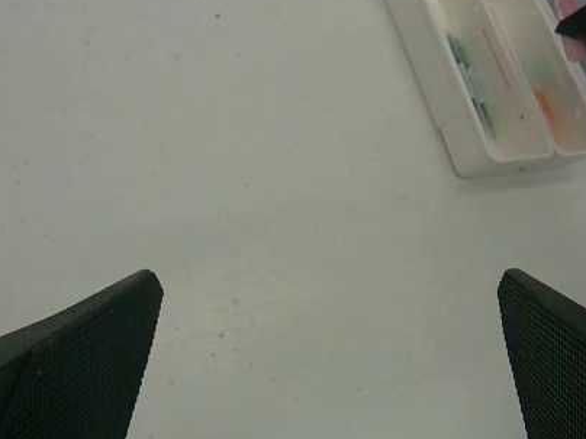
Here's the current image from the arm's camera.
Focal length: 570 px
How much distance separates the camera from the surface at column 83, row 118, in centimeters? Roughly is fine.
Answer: 47 centimeters
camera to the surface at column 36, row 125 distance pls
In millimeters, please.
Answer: 452 millimeters
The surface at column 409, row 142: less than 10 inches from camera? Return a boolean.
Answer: false
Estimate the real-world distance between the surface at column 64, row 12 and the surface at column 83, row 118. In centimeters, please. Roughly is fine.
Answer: 10 centimeters
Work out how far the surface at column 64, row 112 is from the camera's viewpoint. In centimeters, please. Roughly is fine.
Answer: 46 centimeters
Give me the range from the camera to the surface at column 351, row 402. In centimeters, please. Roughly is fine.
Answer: 46 centimeters
